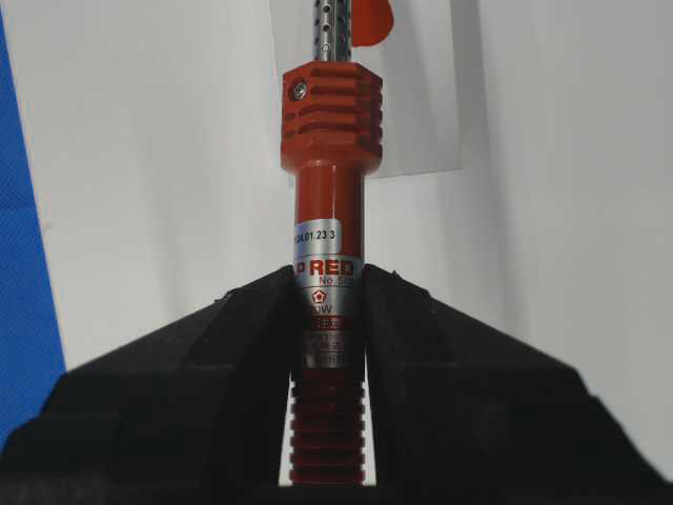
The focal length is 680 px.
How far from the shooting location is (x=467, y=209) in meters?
0.245

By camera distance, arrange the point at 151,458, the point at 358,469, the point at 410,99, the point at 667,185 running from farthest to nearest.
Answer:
the point at 667,185, the point at 410,99, the point at 358,469, the point at 151,458

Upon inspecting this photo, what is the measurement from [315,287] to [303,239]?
1.2 centimetres

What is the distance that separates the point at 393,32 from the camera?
21.6 cm

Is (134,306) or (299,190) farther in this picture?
(134,306)

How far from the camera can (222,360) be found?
3.45 inches

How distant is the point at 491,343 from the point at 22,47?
0.663 feet

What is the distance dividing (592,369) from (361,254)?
143 mm

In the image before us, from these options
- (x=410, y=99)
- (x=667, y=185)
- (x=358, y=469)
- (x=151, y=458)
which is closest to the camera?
(x=151, y=458)

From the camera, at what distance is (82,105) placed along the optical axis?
0.232 metres

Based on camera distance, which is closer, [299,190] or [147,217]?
[299,190]

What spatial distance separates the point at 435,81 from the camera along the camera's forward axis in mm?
220

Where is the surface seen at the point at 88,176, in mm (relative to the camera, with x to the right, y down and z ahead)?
(-84, -30, 235)

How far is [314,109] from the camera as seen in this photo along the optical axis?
0.152 metres

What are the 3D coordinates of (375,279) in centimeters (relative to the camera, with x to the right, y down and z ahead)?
(0.9, 0.4, 14.0)

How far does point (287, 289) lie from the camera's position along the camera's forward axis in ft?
0.460

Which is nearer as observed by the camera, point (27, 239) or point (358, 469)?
point (358, 469)

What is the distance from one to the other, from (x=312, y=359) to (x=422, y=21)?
125 mm

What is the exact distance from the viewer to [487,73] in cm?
24.0

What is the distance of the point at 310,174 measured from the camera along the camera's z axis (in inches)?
6.06

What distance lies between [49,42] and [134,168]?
50mm

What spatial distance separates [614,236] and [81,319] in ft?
0.636

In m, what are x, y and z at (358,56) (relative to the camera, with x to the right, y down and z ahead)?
(0.008, -0.065, 0.215)
